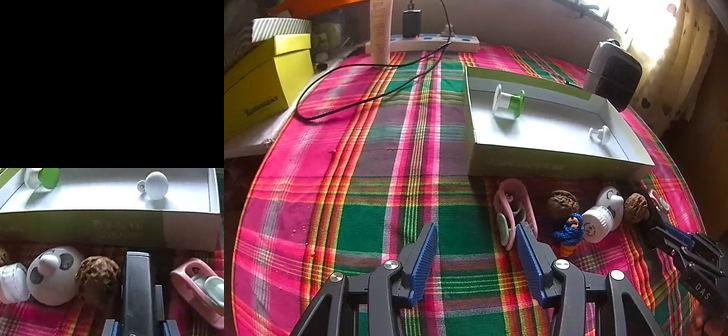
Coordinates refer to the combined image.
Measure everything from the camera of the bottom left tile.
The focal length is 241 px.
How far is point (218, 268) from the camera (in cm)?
16.1
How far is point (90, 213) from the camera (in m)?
0.16
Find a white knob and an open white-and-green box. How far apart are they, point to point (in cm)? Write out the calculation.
White knob: pixel (155, 185), depth ≈ 20.3 cm
Open white-and-green box: pixel (62, 227), depth ≈ 18.0 cm
Offset across the image ≈ 8.6 cm
Depth offset = 20.3 - 18.0 = 2.3 cm
Total distance = √(offset across the image² + depth offset²) = √(8.6² + 2.3²) = 8.9 cm
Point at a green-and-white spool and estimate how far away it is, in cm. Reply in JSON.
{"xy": [42, 175], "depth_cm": 24.1}
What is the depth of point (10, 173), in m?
0.26
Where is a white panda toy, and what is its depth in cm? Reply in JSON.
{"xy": [54, 274], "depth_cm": 15.2}
